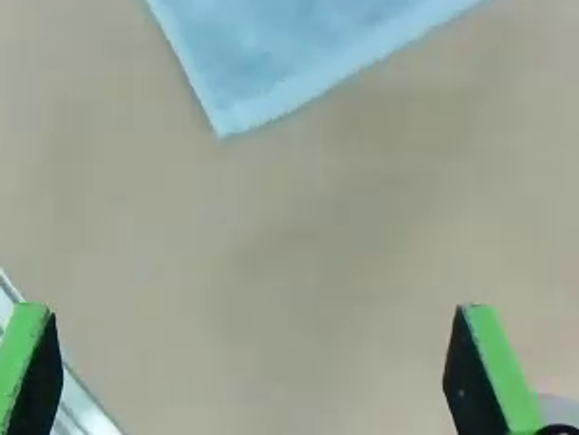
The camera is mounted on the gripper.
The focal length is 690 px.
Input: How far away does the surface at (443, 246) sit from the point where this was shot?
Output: 43.1 cm
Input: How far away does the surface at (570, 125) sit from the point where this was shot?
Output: 41.7 cm
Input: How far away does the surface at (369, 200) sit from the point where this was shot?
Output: 41.3 cm
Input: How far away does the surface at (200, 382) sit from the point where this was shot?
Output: 43.9 cm
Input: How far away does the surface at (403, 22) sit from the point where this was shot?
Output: 38.1 cm
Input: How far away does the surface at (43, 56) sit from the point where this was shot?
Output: 36.0 cm
